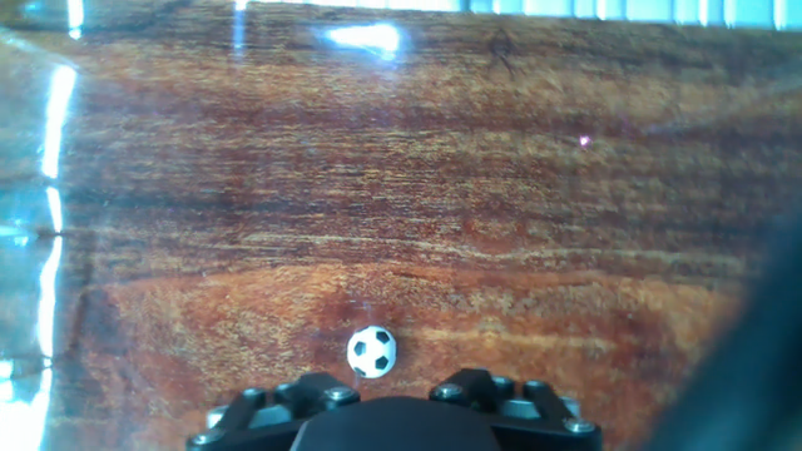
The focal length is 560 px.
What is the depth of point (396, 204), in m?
0.427
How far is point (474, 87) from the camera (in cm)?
43.0
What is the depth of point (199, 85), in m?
0.424
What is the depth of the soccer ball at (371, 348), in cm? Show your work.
Actual size ≈ 3.5 cm
Edge pixels: (371, 326), (371, 377)
Size in the image = 377 - 326 = 51 px
Depth = focal length * actual size / size in the image = 560 * 3.5 / 51 = 38.4 cm
